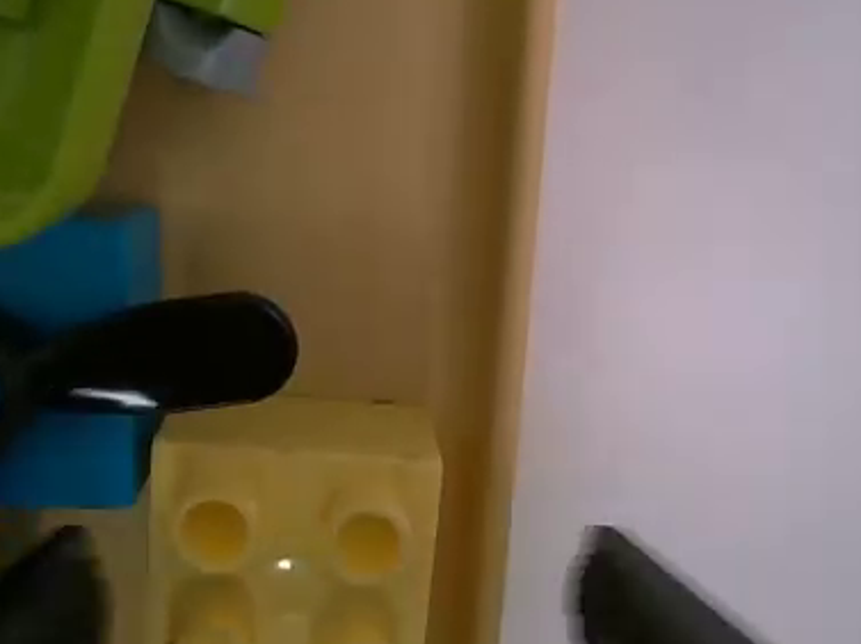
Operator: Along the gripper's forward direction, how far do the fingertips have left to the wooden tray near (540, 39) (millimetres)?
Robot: approx. 37 mm
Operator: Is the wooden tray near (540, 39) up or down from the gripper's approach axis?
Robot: up
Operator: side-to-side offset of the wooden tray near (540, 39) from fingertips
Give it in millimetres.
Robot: 25 mm right
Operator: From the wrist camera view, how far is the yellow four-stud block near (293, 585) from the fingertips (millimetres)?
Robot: approx. 6 mm
